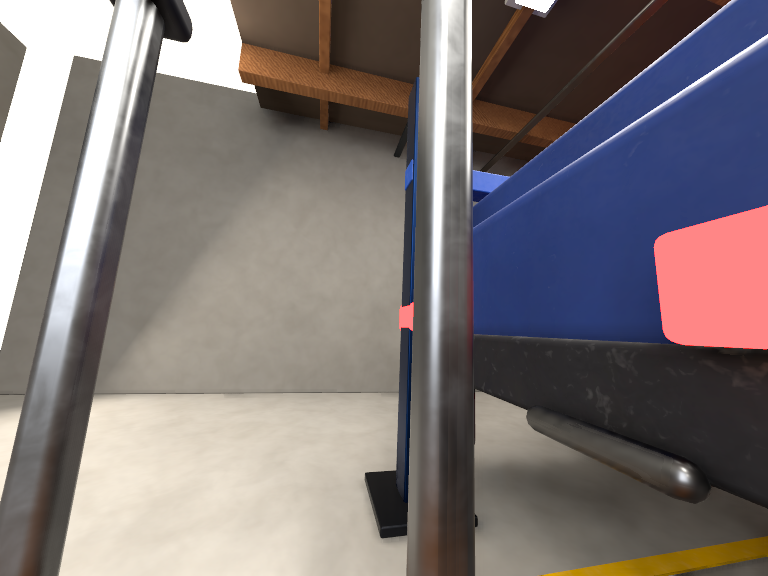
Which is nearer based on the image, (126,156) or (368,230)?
(126,156)

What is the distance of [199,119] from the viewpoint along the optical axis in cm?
409.6

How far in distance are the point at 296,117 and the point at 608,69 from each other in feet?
14.428

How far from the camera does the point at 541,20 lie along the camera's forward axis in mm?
2963

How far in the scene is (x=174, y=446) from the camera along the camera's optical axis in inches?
81.86

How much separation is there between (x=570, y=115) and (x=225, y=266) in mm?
5684

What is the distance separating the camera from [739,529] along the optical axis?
142.2cm

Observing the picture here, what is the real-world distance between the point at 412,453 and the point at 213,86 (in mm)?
5778

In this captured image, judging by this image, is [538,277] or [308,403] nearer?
[538,277]

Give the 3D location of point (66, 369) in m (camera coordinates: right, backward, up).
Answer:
(-0.452, -0.387, -0.116)

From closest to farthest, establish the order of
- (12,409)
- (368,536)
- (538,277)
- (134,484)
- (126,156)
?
(126,156)
(538,277)
(368,536)
(134,484)
(12,409)

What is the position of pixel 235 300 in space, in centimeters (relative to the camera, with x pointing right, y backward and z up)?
(-210.8, -386.2, -17.7)

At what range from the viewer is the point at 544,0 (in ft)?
8.654

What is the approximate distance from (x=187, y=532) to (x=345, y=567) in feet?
2.478

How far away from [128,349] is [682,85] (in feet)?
16.795

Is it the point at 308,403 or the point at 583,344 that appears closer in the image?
the point at 583,344

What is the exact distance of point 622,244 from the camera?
0.580m

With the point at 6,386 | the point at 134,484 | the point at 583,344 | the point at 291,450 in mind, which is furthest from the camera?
the point at 6,386

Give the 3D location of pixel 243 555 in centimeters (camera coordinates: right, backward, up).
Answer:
(-58.4, -113.1, -111.2)

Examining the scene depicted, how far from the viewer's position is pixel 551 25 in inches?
118.37

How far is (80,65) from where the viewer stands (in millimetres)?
3842

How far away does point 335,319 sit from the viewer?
162.56 inches

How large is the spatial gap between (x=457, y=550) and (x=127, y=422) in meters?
3.482
